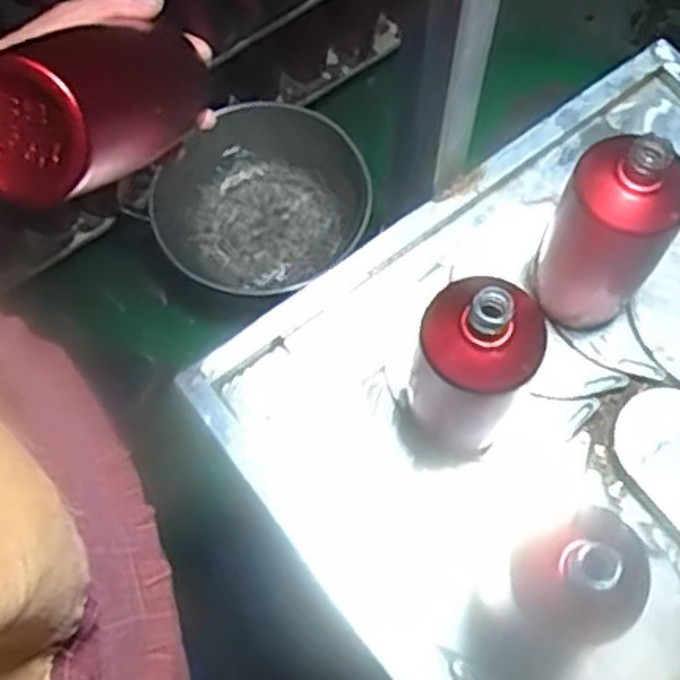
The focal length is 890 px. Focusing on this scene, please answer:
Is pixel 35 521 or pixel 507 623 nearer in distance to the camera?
pixel 35 521

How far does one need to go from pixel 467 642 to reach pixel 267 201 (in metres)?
0.933

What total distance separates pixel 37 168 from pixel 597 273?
1.344 ft

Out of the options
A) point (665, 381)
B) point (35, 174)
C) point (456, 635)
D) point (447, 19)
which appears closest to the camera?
point (35, 174)

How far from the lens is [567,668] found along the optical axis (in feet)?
2.065

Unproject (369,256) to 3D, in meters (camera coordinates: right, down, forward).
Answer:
(0.025, -0.070, 0.741)

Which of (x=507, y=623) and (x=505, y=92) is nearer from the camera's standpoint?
(x=507, y=623)

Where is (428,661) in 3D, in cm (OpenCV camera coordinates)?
(6.3, 23.0, 63.5)

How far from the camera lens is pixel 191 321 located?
1.663 m

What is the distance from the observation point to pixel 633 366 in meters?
0.709

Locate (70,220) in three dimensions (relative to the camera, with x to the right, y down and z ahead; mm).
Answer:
(-426, -189, 1408)

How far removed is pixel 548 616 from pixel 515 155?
381 millimetres

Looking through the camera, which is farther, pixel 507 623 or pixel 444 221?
pixel 444 221

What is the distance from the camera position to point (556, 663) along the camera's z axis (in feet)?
2.073

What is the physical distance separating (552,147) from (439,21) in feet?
0.780

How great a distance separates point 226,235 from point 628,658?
954mm

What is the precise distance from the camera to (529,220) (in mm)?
764

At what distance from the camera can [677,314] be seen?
73.6cm

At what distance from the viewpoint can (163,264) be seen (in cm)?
163.3

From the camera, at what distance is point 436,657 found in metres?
0.636

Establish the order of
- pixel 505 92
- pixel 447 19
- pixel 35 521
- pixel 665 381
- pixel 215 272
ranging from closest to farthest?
pixel 35 521, pixel 447 19, pixel 665 381, pixel 215 272, pixel 505 92

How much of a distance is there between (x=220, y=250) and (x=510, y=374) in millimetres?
940

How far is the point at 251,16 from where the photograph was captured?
123.8 cm
